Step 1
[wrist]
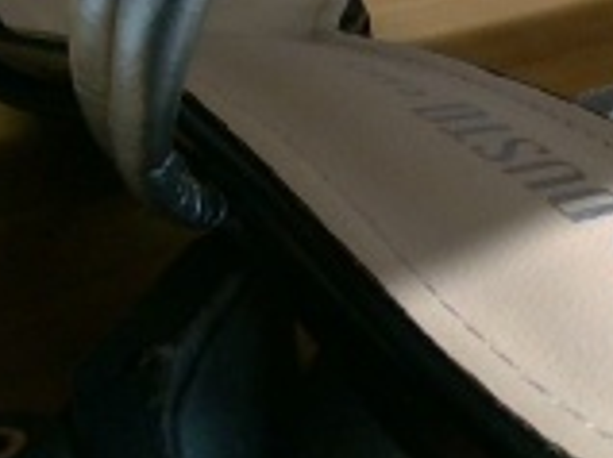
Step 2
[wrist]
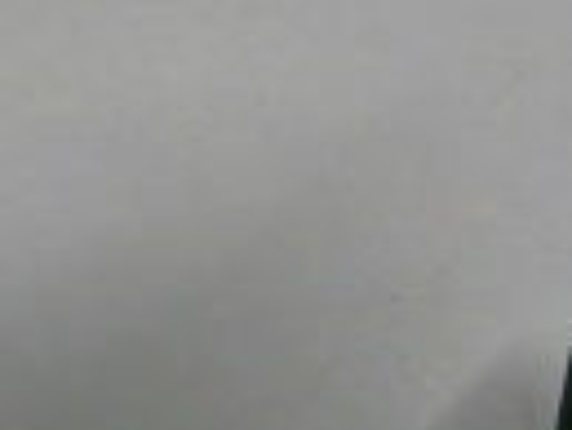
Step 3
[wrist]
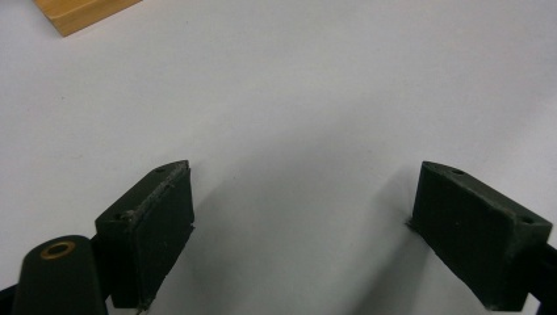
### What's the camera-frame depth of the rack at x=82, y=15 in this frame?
Close to 14.8 cm.

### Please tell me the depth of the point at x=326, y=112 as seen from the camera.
13.2 cm from the camera.

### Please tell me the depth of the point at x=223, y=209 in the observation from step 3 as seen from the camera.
The depth is 11.1 cm.

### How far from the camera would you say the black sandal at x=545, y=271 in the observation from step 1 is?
Maybe 7.2 cm.

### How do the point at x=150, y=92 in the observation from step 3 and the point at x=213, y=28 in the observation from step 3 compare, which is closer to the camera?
The point at x=150, y=92 in the observation from step 3 is closer.

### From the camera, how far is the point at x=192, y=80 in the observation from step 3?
I'd say 14.0 cm.

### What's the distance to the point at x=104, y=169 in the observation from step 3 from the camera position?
Maybe 11.8 cm.

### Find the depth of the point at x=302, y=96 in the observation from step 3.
About 13.6 cm from the camera.

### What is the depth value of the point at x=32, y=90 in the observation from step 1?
Roughly 16.7 cm from the viewpoint.

